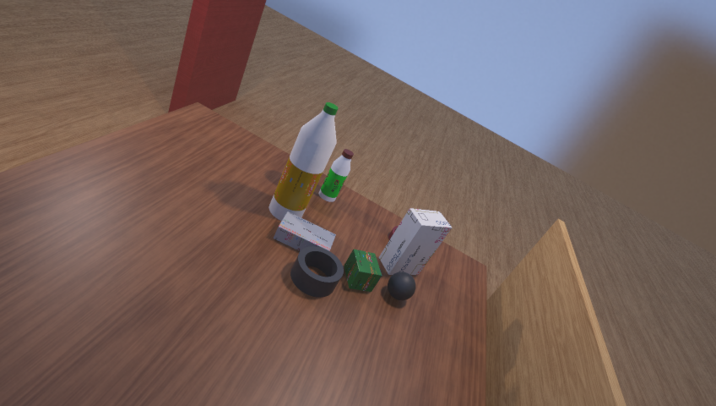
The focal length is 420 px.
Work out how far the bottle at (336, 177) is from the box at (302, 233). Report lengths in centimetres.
24.6 centimeters
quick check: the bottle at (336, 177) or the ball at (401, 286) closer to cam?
the ball
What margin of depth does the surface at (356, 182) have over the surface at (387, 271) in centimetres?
164.7 centimeters
